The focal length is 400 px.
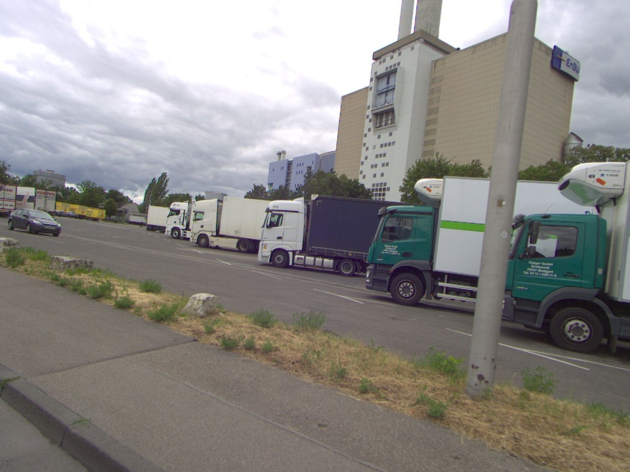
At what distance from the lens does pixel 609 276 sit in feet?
28.0

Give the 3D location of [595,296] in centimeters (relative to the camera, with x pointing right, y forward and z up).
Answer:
(538, 815, -112)

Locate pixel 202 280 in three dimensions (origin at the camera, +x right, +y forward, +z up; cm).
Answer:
(-336, 1176, -127)

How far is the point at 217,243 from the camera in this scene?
31.5m

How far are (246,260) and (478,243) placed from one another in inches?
597

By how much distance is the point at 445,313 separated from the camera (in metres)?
12.0

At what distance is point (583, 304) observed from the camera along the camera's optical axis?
343 inches

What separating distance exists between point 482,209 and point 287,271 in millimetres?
10834

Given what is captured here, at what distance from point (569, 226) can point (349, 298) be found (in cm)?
596

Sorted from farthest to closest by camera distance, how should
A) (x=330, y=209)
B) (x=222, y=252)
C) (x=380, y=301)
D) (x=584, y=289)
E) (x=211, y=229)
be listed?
(x=211, y=229), (x=222, y=252), (x=330, y=209), (x=380, y=301), (x=584, y=289)

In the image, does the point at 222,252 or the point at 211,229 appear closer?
the point at 222,252

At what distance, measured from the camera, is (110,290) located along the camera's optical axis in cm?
640

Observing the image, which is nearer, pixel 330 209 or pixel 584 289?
pixel 584 289

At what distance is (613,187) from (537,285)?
2312mm

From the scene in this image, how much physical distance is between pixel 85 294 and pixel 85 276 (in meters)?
1.65

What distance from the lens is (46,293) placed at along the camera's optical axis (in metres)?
6.20

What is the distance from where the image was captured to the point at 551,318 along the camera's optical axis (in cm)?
898

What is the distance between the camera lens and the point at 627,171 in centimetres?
828

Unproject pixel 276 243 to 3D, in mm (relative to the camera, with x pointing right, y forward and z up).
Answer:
(-2157, 22137, -398)

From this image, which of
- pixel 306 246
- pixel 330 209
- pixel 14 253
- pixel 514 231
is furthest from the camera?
pixel 306 246

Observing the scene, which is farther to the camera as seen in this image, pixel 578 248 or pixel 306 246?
pixel 306 246

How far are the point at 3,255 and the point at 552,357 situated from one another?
40.0 ft

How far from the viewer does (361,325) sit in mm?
7902
